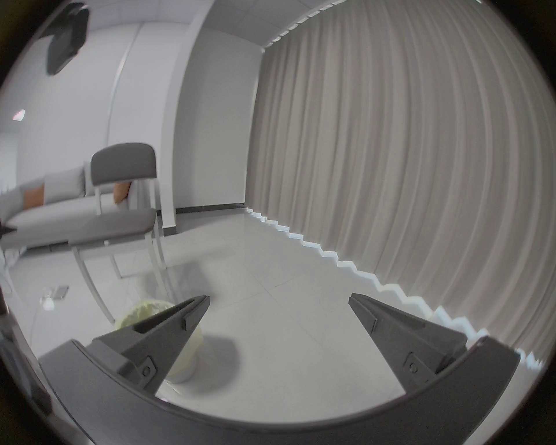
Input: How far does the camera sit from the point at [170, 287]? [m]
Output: 0.72
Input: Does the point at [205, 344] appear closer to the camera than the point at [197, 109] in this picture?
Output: Yes.
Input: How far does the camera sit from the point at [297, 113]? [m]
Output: 1.39
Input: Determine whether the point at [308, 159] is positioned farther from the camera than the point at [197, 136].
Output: No.
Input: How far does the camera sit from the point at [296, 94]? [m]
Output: 1.34
